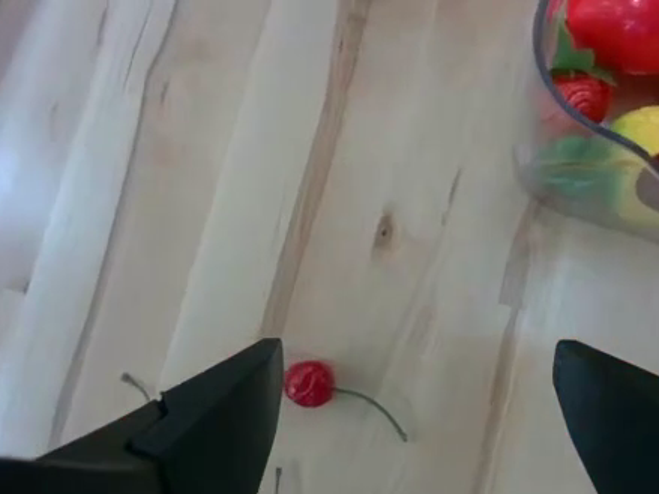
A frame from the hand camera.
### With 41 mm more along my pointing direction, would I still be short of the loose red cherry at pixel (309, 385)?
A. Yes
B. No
A

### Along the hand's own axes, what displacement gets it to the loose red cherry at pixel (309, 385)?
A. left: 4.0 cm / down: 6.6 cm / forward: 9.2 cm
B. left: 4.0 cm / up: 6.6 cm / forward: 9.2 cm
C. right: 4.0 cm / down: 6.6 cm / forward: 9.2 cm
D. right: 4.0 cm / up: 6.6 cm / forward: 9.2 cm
A

